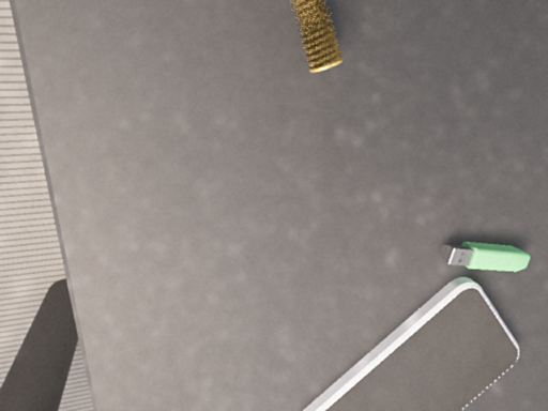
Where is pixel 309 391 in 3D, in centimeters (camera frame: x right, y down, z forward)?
(1.8, 9.2, 19.3)

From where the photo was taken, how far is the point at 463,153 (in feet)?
0.562

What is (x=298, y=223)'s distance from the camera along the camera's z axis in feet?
0.525

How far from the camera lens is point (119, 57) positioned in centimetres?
12.3

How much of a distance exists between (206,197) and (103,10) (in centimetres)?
6.8

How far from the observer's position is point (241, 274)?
0.161 meters

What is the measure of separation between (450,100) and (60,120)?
14.6 centimetres

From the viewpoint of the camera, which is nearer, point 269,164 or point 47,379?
point 269,164

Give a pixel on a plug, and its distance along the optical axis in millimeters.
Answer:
(485, 256), 181 millimeters

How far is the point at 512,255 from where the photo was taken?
186 mm

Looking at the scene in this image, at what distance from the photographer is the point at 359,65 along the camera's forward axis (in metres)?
0.145

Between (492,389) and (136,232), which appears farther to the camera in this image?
(492,389)

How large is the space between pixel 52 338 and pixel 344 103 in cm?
73.0

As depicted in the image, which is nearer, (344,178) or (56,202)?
(56,202)

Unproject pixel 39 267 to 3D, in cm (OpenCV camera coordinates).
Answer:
(-50.8, 13.3, 84.4)

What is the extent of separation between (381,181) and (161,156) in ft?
0.294

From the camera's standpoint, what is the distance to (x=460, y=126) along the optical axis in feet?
0.545

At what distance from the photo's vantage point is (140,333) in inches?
6.18
